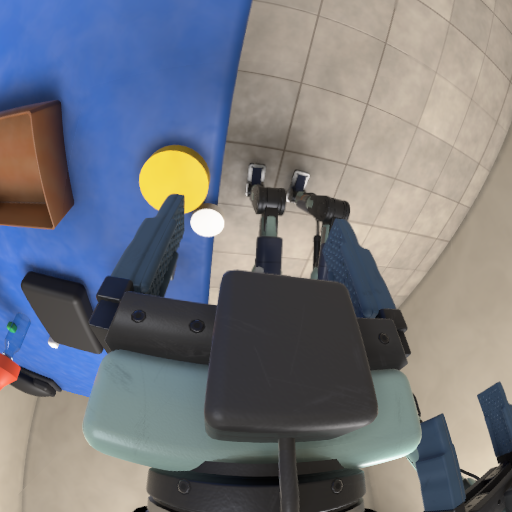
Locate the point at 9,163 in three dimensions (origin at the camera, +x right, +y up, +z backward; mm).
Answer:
(-329, 123, -197)

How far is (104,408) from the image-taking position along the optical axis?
0.043m

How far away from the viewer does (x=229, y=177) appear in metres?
1.050

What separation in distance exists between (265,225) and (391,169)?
0.823 m

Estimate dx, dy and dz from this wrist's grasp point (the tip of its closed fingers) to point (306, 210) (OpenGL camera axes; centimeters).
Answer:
(18.0, 14.3, -71.5)

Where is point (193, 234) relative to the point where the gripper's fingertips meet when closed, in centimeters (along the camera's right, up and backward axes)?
(-8.2, 0.7, -15.5)

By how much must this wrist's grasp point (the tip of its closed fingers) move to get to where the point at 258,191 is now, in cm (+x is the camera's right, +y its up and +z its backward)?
(0.5, 15.7, -51.2)

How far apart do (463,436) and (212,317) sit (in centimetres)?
199.9

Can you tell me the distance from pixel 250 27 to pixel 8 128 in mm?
856

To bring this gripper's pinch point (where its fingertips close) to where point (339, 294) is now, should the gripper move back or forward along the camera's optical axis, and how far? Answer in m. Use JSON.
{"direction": "back", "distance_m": 0.101}

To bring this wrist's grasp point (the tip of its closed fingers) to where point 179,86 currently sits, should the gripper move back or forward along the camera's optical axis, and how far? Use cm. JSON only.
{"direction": "forward", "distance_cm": 3.4}

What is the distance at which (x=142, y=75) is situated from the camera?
0.580ft

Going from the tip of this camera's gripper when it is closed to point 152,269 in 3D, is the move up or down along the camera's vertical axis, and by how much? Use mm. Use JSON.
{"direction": "down", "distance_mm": 26}

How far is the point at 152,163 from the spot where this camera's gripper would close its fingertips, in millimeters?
145

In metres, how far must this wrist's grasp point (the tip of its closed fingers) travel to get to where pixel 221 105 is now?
0.141

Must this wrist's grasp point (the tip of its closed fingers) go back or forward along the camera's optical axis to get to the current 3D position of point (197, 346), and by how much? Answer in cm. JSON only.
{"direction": "back", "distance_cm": 9.4}

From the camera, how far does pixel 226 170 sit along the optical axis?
1027 millimetres

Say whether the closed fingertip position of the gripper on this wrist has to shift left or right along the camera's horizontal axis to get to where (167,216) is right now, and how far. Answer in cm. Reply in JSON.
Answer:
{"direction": "left", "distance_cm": 4.8}

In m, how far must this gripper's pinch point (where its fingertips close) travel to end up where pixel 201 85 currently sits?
0.155

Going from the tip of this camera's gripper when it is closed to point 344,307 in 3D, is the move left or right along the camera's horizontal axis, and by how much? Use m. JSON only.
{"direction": "right", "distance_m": 0.018}
